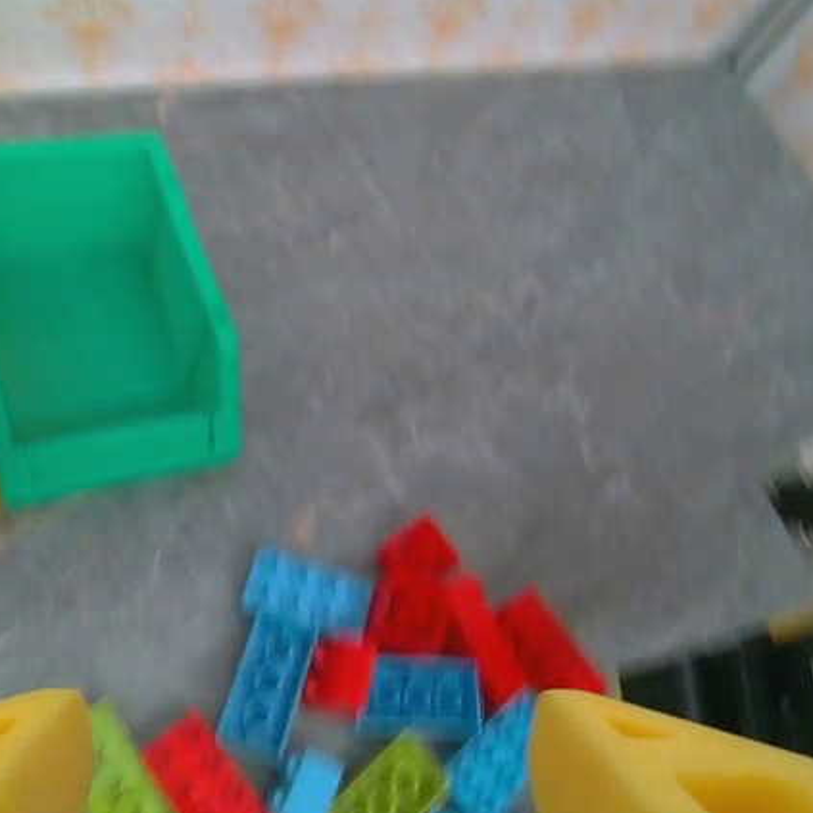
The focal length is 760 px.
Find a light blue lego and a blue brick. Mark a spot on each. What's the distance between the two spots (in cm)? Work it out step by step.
Light blue lego: at (425, 692), depth ≈ 37.4 cm
Blue brick: at (293, 587), depth ≈ 38.4 cm
Gap across the image ≈ 8.3 cm
Depth gap = 38.4 − 37.4 = 1.0 cm
Straight-line distance = √(gap across the image² + depth gap²) = √(8.3² + 1.0²) = 8.4 cm
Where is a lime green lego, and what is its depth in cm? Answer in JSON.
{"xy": [381, 808], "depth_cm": 34.9}
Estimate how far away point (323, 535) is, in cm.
42.0
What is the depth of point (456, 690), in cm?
37.6
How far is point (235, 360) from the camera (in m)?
0.37
